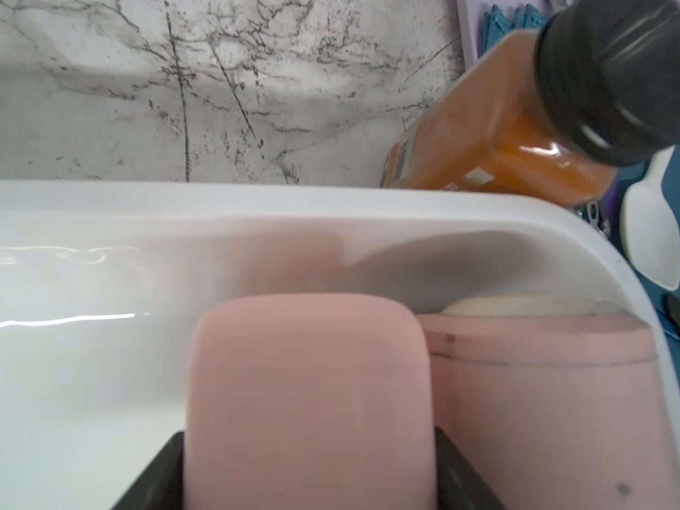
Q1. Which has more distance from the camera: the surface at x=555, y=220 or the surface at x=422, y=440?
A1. surface at x=555, y=220

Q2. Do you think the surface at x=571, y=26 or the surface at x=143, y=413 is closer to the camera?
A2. surface at x=571, y=26

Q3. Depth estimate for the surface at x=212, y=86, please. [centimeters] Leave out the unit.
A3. 16.7

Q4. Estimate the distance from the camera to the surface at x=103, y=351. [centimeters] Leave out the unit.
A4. 13.2

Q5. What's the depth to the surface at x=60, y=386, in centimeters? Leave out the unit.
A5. 12.5

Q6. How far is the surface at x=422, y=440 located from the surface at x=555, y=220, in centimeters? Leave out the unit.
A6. 7.6

